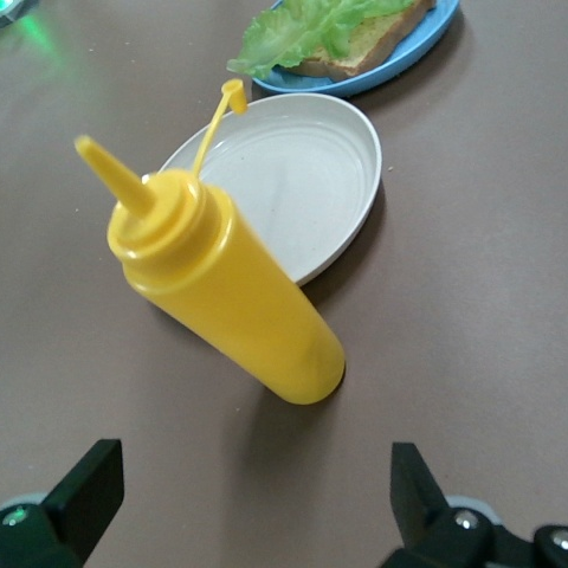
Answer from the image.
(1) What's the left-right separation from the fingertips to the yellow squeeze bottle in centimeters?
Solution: 2.3 centimetres to the left
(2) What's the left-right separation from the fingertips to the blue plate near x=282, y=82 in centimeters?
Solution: 0.5 centimetres to the right
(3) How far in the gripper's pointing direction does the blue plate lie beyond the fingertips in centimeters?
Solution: roughly 27.1 centimetres
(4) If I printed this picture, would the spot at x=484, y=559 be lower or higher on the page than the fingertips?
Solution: lower
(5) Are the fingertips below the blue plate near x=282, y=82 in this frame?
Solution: yes
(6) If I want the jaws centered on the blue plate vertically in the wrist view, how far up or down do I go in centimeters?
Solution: 21.2 centimetres up
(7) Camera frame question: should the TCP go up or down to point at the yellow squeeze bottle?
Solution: up
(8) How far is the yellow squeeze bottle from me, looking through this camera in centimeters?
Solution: roughly 14.5 centimetres
